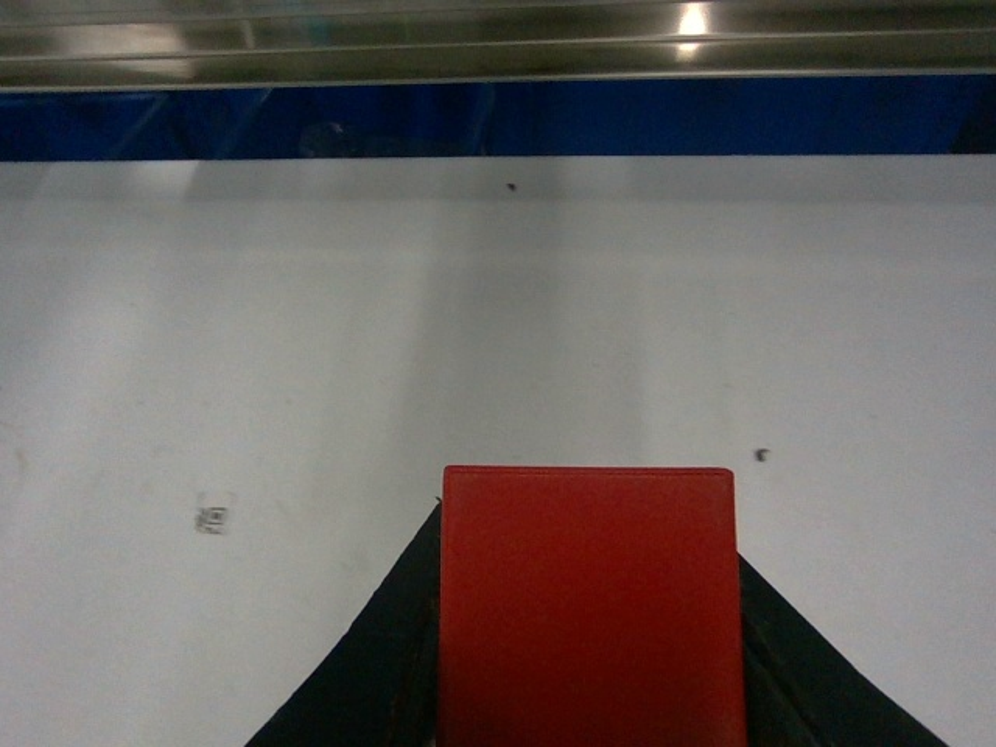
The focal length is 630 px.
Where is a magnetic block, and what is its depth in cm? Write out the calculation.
Position in the image: (589, 603)
Opposite edges: (441, 606), (738, 606)
Size in the image = 738 - 441 = 297 px
Real size ~ 3.4 cm
Depth = focal length * real size / size in the image = 630 * 3.4 / 297 = 7.2 cm
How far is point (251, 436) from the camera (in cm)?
30.2
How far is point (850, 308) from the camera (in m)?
0.304
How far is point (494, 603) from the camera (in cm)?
7.1
